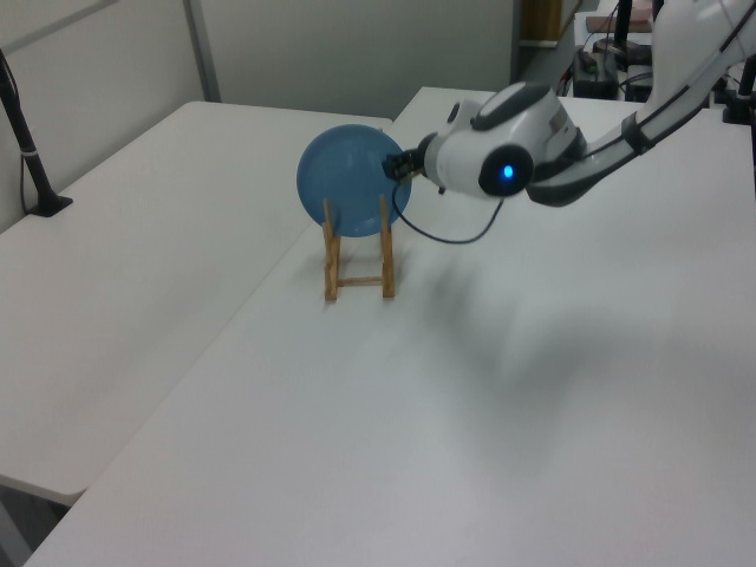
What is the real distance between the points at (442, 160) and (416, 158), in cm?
10.6
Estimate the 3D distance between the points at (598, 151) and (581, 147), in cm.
2.3
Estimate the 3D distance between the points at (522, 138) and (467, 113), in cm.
14.4
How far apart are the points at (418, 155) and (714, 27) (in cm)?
42.4
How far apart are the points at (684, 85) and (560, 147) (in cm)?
16.1
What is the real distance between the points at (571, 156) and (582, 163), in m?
0.020
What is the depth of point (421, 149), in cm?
107.1
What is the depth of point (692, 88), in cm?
86.2
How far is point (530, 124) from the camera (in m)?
0.908
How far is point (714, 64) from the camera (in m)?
0.836
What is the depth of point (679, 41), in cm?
83.0
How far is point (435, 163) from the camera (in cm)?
100.1
